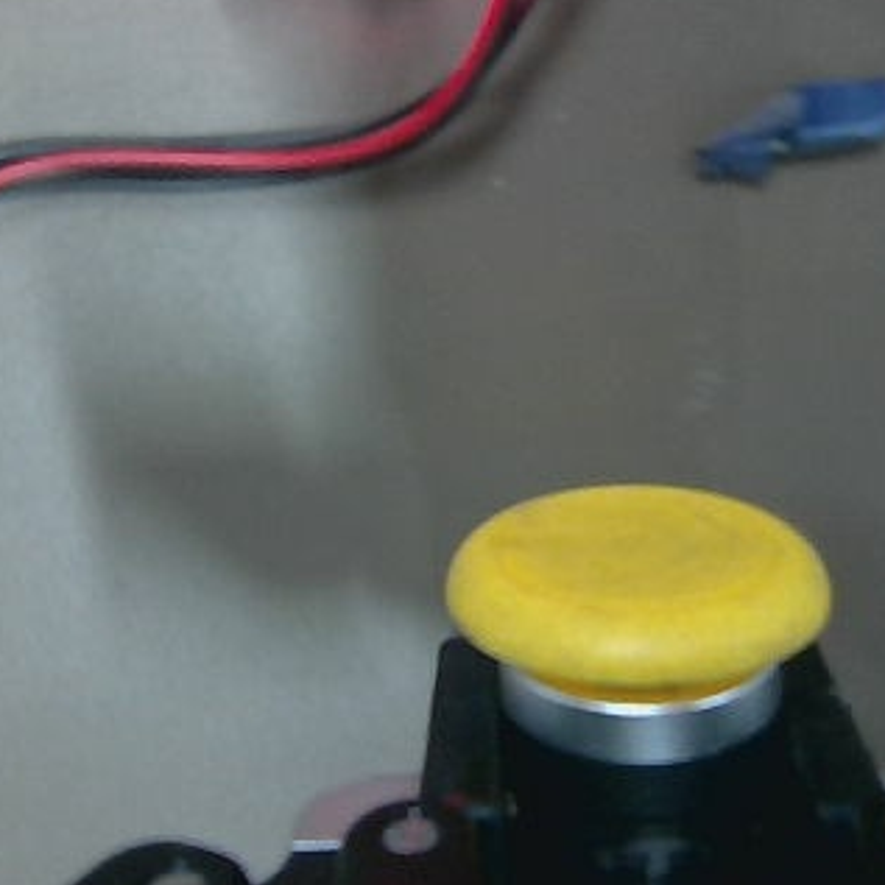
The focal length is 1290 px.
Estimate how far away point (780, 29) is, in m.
0.166
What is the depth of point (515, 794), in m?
0.129
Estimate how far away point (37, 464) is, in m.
0.165
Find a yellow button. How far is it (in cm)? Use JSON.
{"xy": [649, 596], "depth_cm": 12.1}
